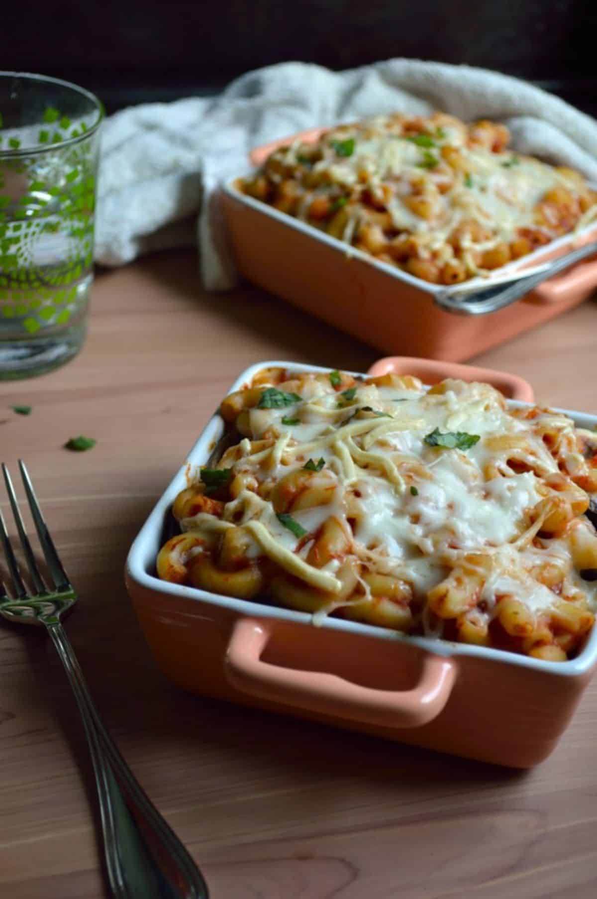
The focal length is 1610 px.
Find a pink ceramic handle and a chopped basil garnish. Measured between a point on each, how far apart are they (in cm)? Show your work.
Pink ceramic handle: at (335, 686), depth ≈ 49.2 cm
Chopped basil garnish: at (451, 440), depth ≈ 56.6 cm
Offset in the image plane ≈ 8.7 cm
Depth offset = 56.6 - 49.2 = 7.4 cm
Straight-line distance = √(offset in the image plane² + depth offset²) = √(8.7² + 7.4²) = 11.4 cm
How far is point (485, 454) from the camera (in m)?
0.567
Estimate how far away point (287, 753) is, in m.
0.548
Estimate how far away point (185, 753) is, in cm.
54.9
